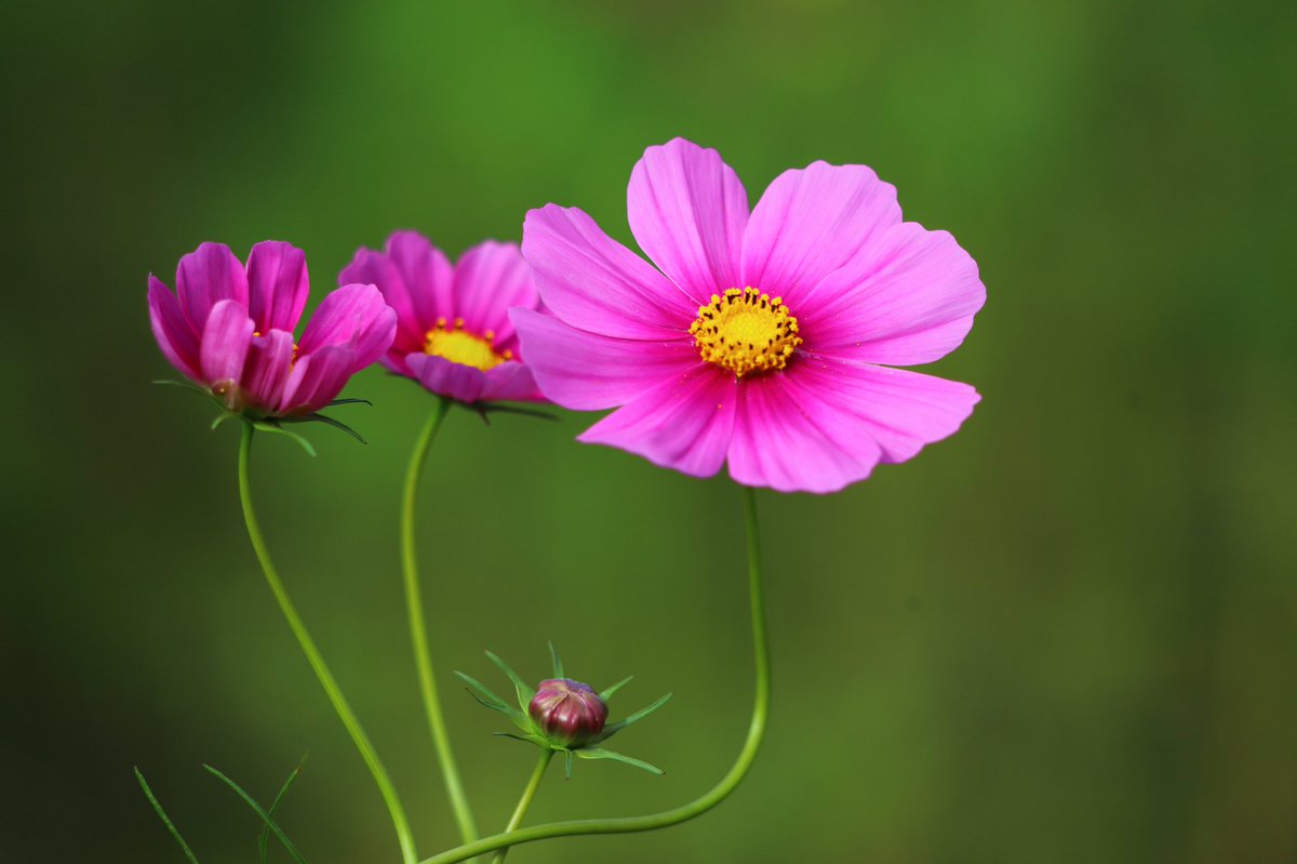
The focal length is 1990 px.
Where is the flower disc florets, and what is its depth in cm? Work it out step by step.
Pixel: (746, 331)
Edges: (689, 327), (800, 337)
Apparent span = √((800 − 689)² + (337 − 327)²) = 111 px
Actual span ≈ 1.7 cm
Depth = focal length × actual span ÷ apparent span = 1990 × 1.7 ÷ 111 = 30.5 cm
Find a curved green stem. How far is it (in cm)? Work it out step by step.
Pixel: (420, 630)
Edges: (440, 401), (467, 841)
Apparent span = √((467 − 440)² + (841 − 401)²) = 441 px
Actual span ≈ 6.4 cm
Depth = focal length × actual span ÷ apparent span = 1990 × 6.4 ÷ 441 = 28.9 cm
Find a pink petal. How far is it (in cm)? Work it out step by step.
Pixel: (598, 362)
Edges: (523, 351), (694, 370)
Apparent span = √((694 − 523)² + (370 − 351)²) = 172 px
Actual span ≈ 2.4 cm
Depth = focal length × actual span ÷ apparent span = 1990 × 2.4 ÷ 172 = 27.8 cm
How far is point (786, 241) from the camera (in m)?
0.303
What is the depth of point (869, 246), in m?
0.297
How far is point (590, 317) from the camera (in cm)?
28.9
